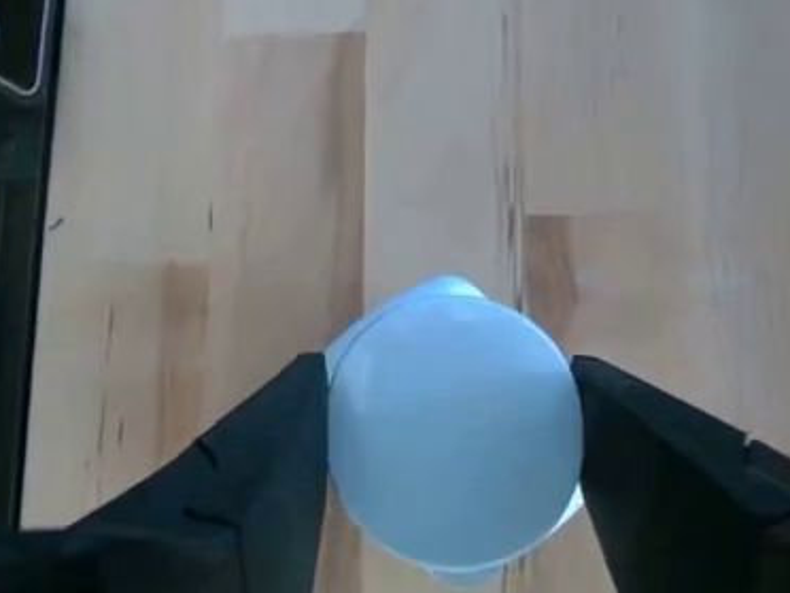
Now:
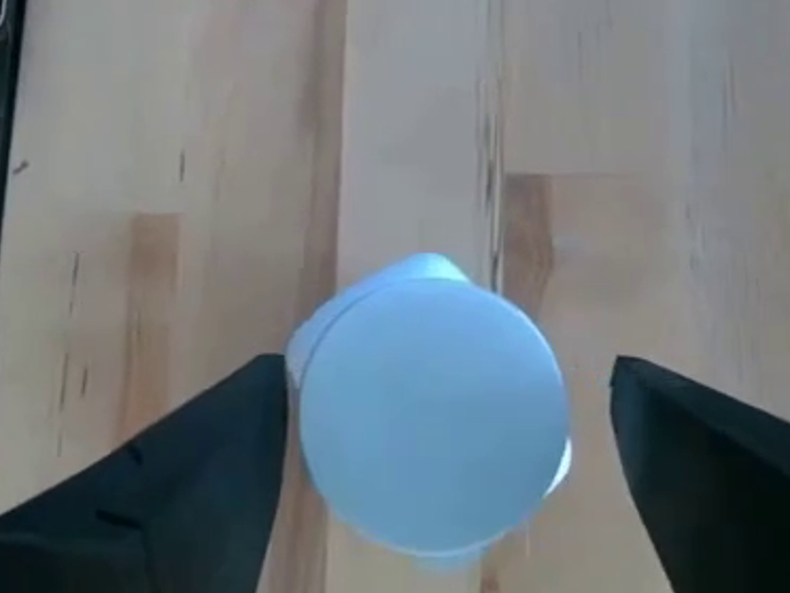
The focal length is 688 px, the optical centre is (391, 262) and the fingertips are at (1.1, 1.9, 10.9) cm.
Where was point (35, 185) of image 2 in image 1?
[71, 238]
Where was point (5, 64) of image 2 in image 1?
[40, 127]
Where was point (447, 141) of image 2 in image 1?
[467, 186]
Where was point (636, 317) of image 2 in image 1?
[659, 352]
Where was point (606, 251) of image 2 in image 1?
[628, 289]
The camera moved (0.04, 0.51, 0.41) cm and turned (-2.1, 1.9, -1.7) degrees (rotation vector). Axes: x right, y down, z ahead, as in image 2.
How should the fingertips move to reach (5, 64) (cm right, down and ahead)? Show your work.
In image 1: (40, 127)
Lens distortion: small
With the camera's turn undone = (40, 127) rotated by (2.1, -1.9, 1.7) degrees = (12, 87)
Disparity in y = 87 − 64 = 23 px
Pixels from centre = 87 − 262 = -175 px
Depth = (focal length × move down − pixels from centre × move ahead) / disparity = (688 × 0.51 − (-175) × 0.41) / 23 = (350.88 − (-71.75)) / 23 = 422.63 / 23 = 18.4 cm
Right of the camera = (x − centre x) × depth / focal length = (5 − 391) × 18.4 / 688 = -10.3 cm
Down from the camera = (y − centre y) × depth / focal length = (64 − 262) × 18.4 / 688 = -5.3 cm
From the fingertips = (right, down, depth) − fingertips = (-10.3, -5.3, 18.4) − (1.1, 1.9, 10.9) = (-11.4, -7.2, 7.5) cm
Would the fingertips close on that exact spot? no
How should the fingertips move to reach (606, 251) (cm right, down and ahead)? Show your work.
In image 1: (628, 289)
Lens distortion: small
With the camera's turn undone = (628, 289) rotated by (2.1, -1.9, 1.7) degrees = (602, 270)
Disparity in y = 270 − 251 = 19 px
Pixels from centre = 270 − 262 = 8 px
Depth = (focal length × move down − pixels from centre × move ahead) / disparity = (688 × 0.51 − 8 × 0.41) / 19 = (350.88 − 3.28) / 19 = 347.6 / 19 = 18.3 cm
Right of the camera = (x − centre x) × depth / focal length = (606 − 391) × 18.3 / 688 = 5.7 cm
Down from the camera = (y − centre y) × depth / focal length = (251 − 262) × 18.3 / 688 = -0.3 cm
From the fingertips = (right, down, depth) − fingertips = (5.7, -0.3, 18.3) − (1.1, 1.9, 10.9) = (4.6, -2.2, 7.4) cm
Would the fingertips close on that exact spot? no
